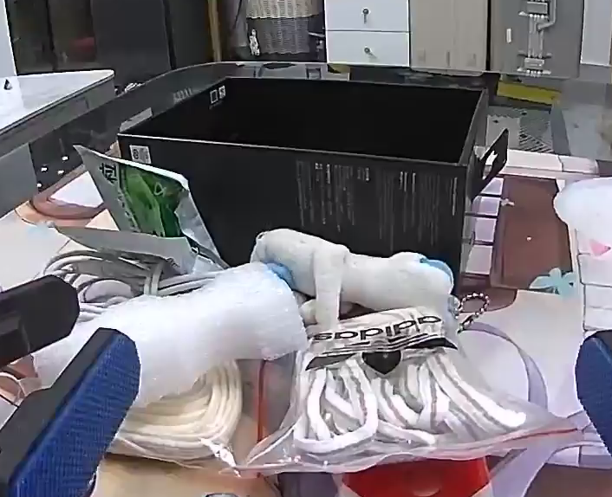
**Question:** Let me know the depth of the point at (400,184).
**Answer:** ~217 millimetres

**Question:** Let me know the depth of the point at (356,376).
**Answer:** ~153 millimetres

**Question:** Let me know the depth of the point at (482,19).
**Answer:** ~1741 millimetres

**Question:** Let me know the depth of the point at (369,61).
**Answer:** ~2012 millimetres

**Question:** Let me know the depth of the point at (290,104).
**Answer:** ~342 millimetres

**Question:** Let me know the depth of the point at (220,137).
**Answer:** ~352 millimetres

